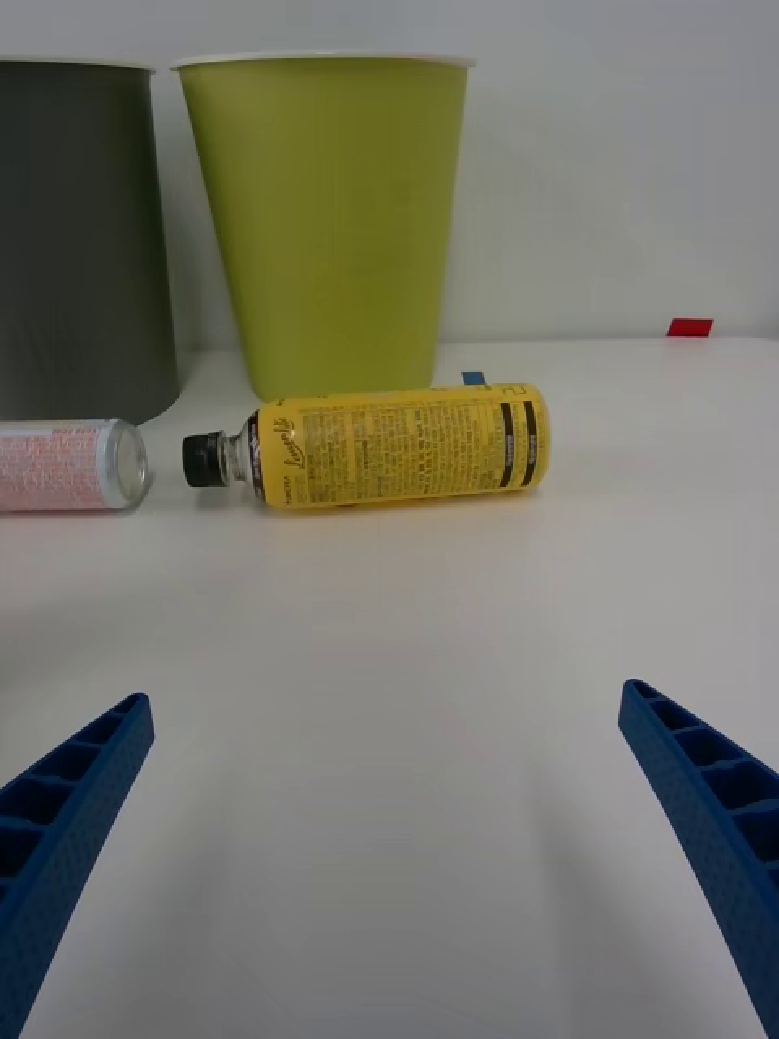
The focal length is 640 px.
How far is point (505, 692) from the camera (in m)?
0.263
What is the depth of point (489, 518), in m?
0.372
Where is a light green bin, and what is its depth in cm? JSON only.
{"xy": [327, 210], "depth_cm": 40.5}
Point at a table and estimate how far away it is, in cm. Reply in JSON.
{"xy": [391, 651], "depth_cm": 28.3}
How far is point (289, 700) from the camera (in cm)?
26.1
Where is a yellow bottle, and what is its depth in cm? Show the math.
Pixel: (398, 445)
Endpoints: (184, 465), (546, 436)
Size in pixels = √((546 − 184)² + (465 − 436)²) = 363 px
Physical size ≈ 20.2 cm
Depth = focal length × physical size / size in pixels = 640 × 20.2 / 363 = 35.6 cm
